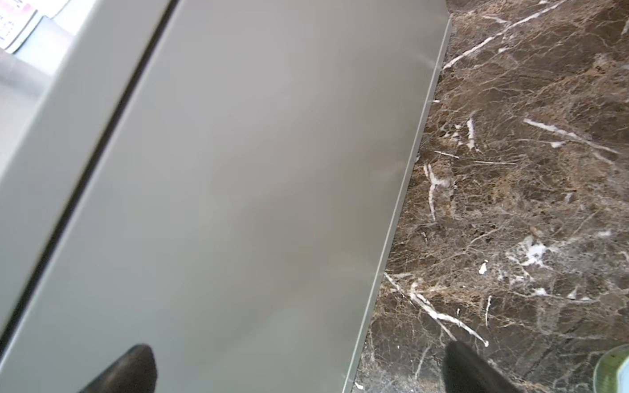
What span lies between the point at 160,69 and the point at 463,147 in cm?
35.7

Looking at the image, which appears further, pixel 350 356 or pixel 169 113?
pixel 350 356

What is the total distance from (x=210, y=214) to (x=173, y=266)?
1.11 inches

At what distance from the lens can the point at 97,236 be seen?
108 millimetres

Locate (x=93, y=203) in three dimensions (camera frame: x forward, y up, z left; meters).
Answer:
(0.105, -0.002, 0.081)

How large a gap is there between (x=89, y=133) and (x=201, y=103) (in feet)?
0.157

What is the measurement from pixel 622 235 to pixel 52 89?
411 millimetres

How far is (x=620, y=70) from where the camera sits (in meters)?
0.325

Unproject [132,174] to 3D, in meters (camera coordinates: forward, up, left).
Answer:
(0.115, 0.008, 0.073)

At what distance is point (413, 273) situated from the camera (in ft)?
1.170

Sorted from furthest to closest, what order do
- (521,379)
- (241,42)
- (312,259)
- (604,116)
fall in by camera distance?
1. (604,116)
2. (521,379)
3. (312,259)
4. (241,42)

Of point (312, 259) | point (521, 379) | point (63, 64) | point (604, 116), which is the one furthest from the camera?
point (604, 116)

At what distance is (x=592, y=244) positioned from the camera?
29.1 centimetres

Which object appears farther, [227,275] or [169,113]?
[227,275]

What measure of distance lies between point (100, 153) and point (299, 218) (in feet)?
0.434

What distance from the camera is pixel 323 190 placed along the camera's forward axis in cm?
23.5

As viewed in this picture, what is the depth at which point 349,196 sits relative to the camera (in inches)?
10.70

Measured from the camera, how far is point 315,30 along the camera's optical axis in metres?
0.194

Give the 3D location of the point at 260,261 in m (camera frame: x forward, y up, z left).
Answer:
(0.188, -0.038, 0.034)

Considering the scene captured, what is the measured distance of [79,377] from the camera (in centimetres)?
11.2

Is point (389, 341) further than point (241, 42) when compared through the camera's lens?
Yes

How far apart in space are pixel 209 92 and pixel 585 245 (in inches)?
13.76

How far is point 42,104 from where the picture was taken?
0.292ft
